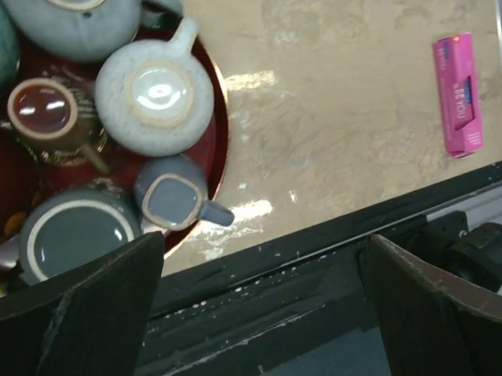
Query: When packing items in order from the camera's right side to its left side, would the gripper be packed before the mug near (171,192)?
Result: yes
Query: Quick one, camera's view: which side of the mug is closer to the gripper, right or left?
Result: right
